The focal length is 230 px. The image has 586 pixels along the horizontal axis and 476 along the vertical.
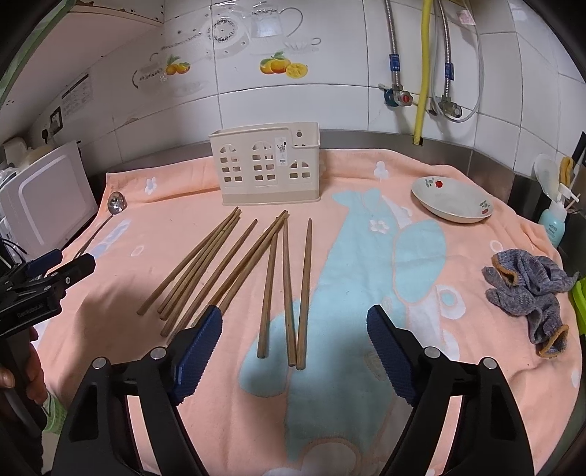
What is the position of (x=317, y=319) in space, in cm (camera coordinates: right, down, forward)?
(2.5, 7.0, 21.6)

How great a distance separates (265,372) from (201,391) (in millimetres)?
61

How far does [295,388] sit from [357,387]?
0.052 m

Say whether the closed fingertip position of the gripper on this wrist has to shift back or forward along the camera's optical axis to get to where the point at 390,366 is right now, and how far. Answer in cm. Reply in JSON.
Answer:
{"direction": "back", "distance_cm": 5.2}

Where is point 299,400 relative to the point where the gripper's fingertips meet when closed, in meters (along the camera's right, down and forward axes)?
(0.004, 0.085, 0.023)

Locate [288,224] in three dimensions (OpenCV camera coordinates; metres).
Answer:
(-0.006, -0.039, 0.357)

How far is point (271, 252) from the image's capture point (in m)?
0.298

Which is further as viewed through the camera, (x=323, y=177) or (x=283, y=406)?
(x=323, y=177)

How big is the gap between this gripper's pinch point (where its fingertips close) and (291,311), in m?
0.099

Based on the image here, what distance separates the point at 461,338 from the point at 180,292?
325 mm

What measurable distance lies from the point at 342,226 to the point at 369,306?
15.4 centimetres

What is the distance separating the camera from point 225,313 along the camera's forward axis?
22.6 centimetres

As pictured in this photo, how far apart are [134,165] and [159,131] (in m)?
0.117

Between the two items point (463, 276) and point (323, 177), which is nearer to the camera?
point (463, 276)

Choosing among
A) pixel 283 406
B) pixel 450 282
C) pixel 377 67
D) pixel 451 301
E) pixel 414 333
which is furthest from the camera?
pixel 377 67

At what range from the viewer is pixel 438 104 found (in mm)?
355

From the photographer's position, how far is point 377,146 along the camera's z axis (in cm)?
44.1

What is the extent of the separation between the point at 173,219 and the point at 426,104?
0.614 m

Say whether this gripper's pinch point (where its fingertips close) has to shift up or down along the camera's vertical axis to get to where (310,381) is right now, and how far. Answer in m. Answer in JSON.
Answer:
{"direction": "down", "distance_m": 0.075}

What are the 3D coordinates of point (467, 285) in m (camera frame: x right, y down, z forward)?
(0.225, 0.046, 0.224)

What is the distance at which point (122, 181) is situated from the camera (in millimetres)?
466

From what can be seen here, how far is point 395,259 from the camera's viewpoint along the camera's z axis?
27.6cm

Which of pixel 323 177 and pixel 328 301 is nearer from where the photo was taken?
pixel 328 301

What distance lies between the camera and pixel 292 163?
36.8 cm

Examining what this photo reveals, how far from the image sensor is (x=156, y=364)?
0.061 metres

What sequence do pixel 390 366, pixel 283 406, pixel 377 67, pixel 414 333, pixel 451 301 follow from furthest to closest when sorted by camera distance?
1. pixel 377 67
2. pixel 451 301
3. pixel 414 333
4. pixel 283 406
5. pixel 390 366

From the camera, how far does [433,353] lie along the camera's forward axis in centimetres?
6.5
